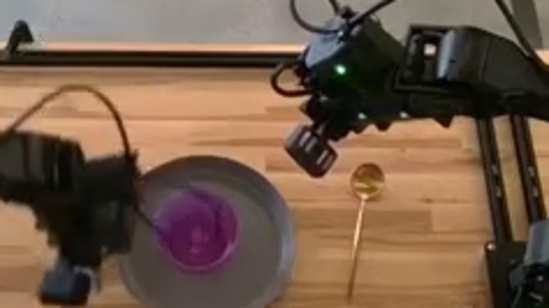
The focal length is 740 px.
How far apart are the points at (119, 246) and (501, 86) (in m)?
0.468
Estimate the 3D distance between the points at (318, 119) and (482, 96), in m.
0.194
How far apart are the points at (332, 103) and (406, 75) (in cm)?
12.0
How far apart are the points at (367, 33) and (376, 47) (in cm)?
2.0
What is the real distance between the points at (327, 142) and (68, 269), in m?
0.345
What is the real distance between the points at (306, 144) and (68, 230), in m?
0.301
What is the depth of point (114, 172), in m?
0.825
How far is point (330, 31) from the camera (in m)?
0.708
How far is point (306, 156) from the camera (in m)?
0.783
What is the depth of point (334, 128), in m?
0.805
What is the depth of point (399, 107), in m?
0.712
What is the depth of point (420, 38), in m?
0.688
